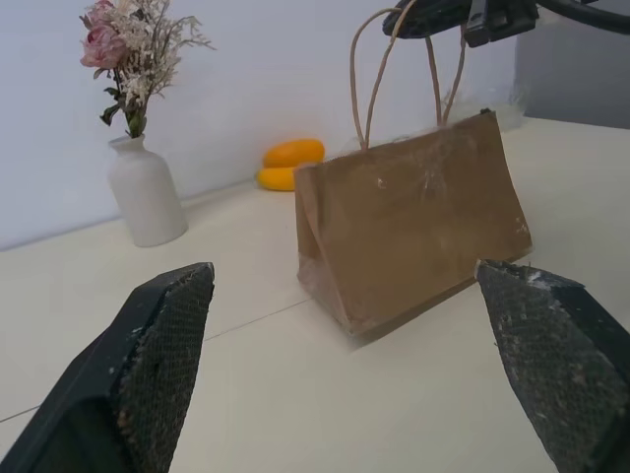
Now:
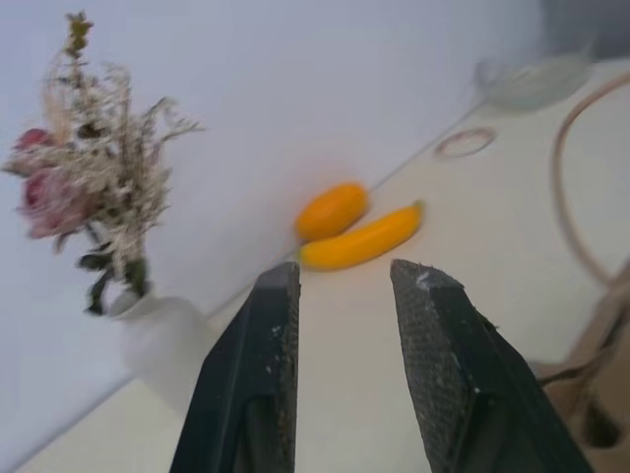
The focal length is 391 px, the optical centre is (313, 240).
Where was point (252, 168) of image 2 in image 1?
[244, 101]
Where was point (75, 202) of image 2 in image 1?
[116, 49]
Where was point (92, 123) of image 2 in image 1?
[142, 8]
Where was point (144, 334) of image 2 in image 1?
[127, 164]
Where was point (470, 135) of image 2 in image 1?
hidden
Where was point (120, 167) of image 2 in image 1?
[150, 42]
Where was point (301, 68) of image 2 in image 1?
[304, 41]
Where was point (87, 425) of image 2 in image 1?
[61, 238]
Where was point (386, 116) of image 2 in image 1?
[361, 102]
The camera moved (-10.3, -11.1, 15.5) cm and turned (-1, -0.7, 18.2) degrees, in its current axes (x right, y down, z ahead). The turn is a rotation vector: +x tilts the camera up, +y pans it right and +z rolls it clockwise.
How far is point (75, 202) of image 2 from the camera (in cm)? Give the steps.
Match in image 1: (116, 49)
Lens distortion: small
Corrected for the turn = (116, 49) rotated by (1, 0.7, -18.2) degrees = (70, 113)
Disparity in y = 113 - 202 = -89 px
Pixels from centre = 113 - 240 = -127 px
Depth = (focal length * move down - pixels from centre * move ahead) / disparity = (391 * (-11.1) - (-127) * 15.5) / (-89) = (-4340.1 - (-1968.5)) / (-89) = -2371.6 / (-89) = 26.6 cm
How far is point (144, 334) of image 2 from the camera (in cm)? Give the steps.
Match in image 1: (127, 164)
Lens distortion: small
Corrected for the turn = (127, 164) rotated by (1, 0.7, -18.2) degrees = (117, 219)
Disparity in y = 219 - 334 = -115 px
Pixels from centre = 219 - 240 = -21 px
Depth = (focal length * move down - pixels from centre * move ahead) / disparity = (391 * (-11.1) - (-21) * 15.5) / (-115) = (-4340.1 - (-325.5)) / (-115) = -4014.6 / (-115) = 34.9 cm
